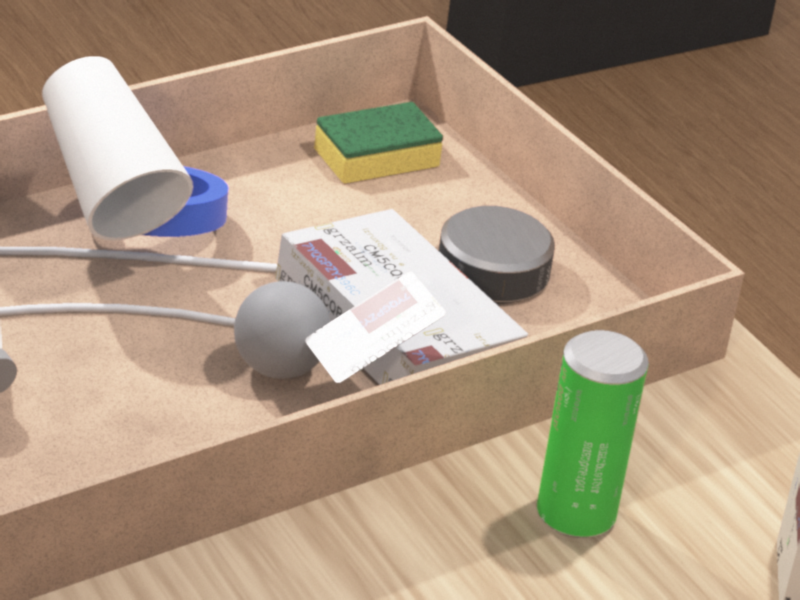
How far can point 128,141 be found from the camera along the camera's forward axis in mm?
1634

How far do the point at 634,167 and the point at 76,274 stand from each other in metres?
1.654

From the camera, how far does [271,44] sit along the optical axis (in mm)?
3426

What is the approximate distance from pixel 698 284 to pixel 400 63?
0.392m

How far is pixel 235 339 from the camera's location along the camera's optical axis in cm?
161.2

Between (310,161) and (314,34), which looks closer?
(310,161)

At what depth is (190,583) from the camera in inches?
57.35

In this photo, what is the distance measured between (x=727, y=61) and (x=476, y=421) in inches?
80.28

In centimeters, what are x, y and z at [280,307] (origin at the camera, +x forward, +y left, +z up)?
(159.0, 8.0, -0.5)

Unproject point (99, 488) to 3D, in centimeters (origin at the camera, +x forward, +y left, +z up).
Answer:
(141.2, 18.0, -11.3)

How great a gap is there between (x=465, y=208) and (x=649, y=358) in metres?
0.240

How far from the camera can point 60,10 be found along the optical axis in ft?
11.297

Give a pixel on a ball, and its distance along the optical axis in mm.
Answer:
(279, 329), 1586 mm

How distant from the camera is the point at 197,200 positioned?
171.3cm

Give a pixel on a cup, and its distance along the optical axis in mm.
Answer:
[113,151], 1630 mm

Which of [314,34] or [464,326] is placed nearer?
[464,326]

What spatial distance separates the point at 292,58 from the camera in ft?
6.091

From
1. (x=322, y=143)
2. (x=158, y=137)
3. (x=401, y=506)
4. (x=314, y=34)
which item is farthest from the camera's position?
(x=314, y=34)

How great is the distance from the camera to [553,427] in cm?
149.7
